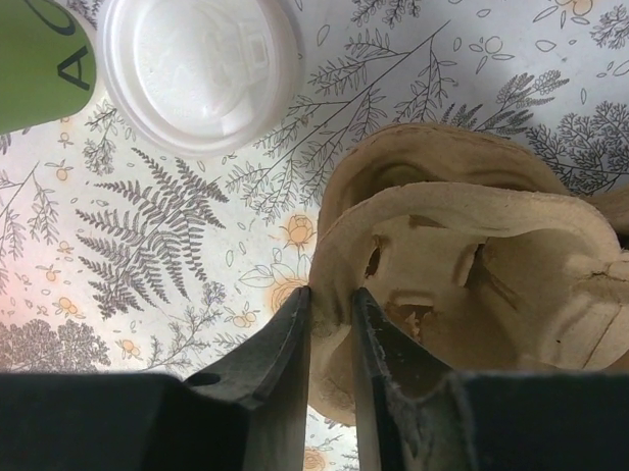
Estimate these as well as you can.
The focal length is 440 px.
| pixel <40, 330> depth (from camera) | 15 inches |
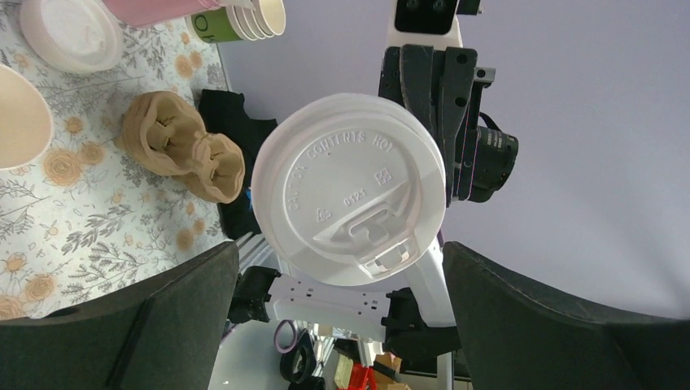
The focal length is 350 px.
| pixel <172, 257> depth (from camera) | 23 inches |
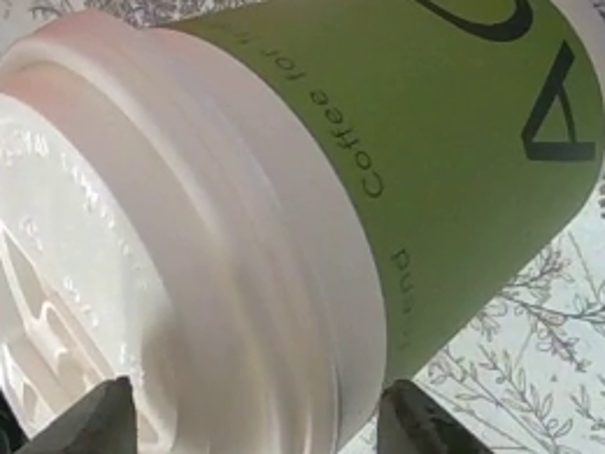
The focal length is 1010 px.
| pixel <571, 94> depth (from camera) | 8 inches |
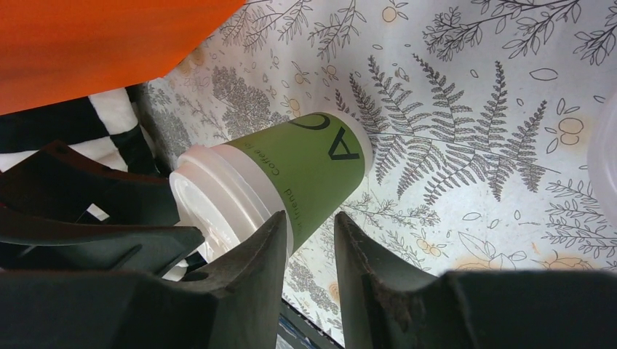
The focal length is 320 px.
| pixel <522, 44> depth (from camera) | 6 inches |
